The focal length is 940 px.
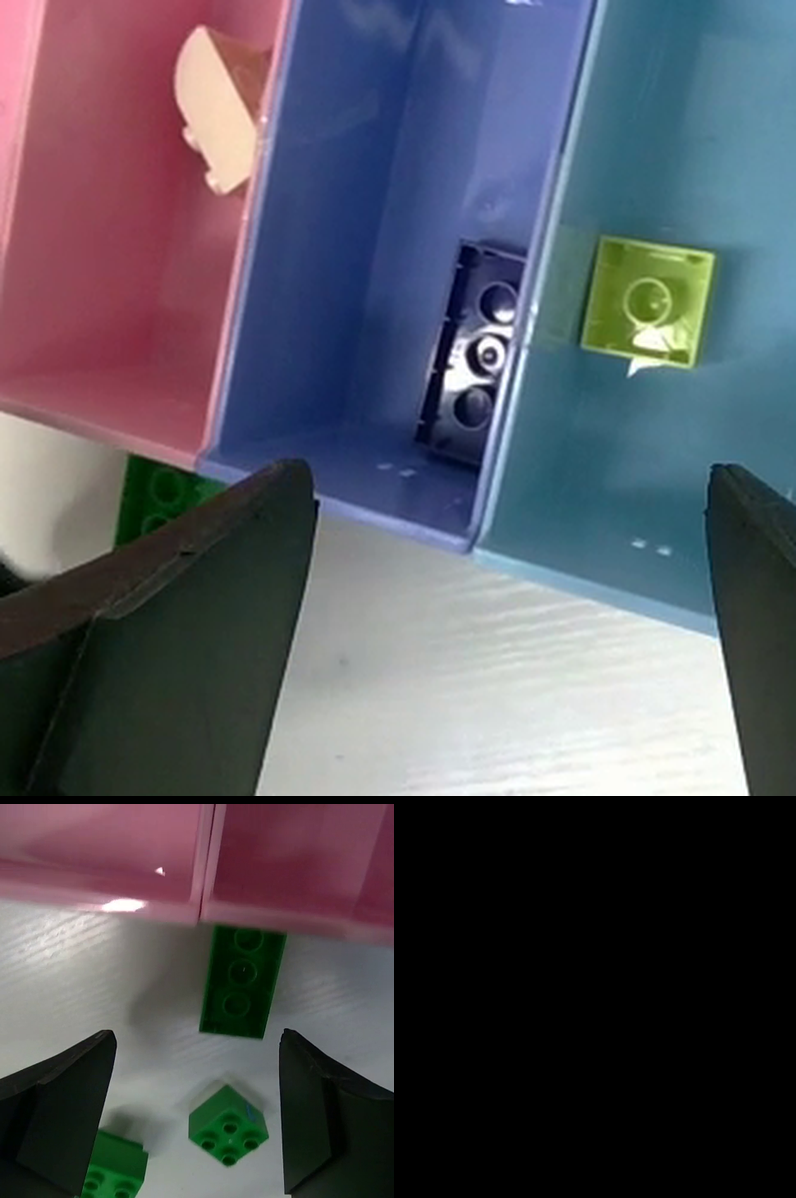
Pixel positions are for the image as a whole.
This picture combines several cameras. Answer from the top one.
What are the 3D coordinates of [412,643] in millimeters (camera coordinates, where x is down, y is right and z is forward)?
(79, 5, 308)

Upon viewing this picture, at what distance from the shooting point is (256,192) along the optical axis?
0.24 metres

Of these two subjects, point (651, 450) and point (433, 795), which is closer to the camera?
point (651, 450)

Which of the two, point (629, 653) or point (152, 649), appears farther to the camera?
point (629, 653)

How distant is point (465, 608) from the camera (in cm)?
30.0

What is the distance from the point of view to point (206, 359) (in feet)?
1.07

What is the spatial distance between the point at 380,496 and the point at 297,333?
0.06 meters

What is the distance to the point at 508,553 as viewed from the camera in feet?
0.71

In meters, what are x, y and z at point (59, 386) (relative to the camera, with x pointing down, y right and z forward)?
(-0.004, -0.096, 0.285)

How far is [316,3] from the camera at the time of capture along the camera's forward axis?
23.5 centimetres

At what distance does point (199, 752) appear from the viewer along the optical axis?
109 millimetres

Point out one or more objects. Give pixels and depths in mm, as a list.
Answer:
- blue bin (450,159): 289 mm

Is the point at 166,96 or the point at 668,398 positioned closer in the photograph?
the point at 668,398

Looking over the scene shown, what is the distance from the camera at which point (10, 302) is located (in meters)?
0.28

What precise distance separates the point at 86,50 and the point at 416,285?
0.374 ft

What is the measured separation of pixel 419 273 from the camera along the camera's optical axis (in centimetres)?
29.6

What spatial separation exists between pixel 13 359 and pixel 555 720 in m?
0.19

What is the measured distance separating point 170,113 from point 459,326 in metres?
0.12
